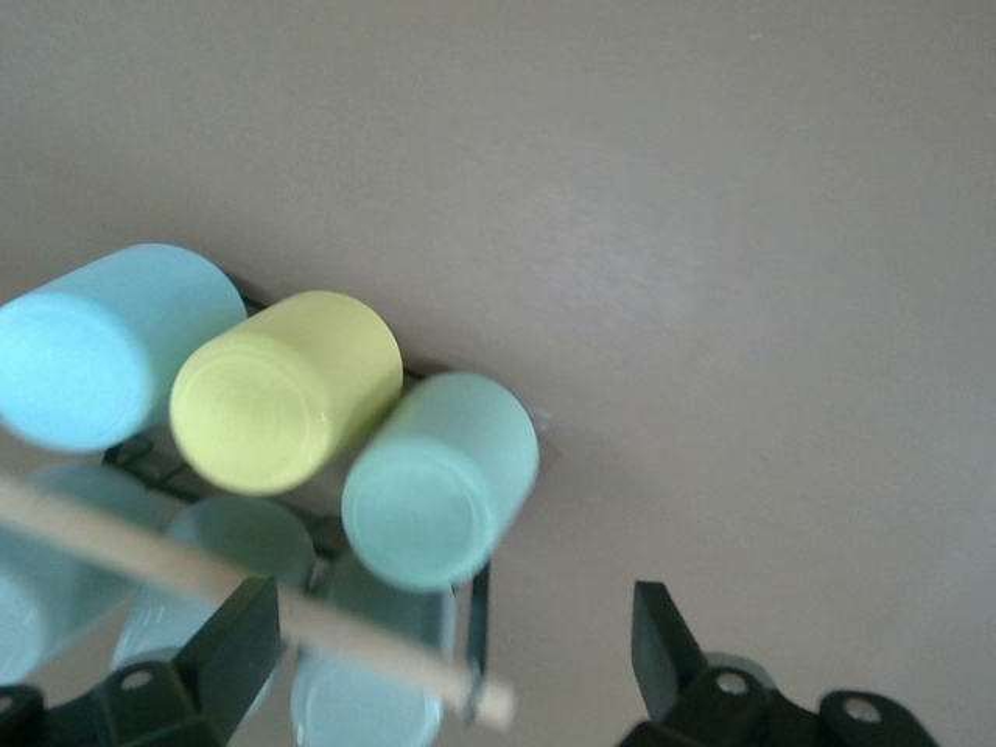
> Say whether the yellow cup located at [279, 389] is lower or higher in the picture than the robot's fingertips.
higher
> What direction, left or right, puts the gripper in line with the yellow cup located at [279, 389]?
left
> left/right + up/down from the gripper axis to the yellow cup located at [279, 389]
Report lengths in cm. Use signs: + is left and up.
6.5, 5.0
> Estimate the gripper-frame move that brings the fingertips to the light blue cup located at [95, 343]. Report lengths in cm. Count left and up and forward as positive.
12.4, 6.6, 4.4
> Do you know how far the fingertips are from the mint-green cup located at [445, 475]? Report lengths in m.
0.059
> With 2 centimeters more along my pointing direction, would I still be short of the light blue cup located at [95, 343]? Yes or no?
yes
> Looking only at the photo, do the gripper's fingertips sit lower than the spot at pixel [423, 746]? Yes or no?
no
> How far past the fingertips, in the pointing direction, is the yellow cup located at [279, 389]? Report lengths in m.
0.048
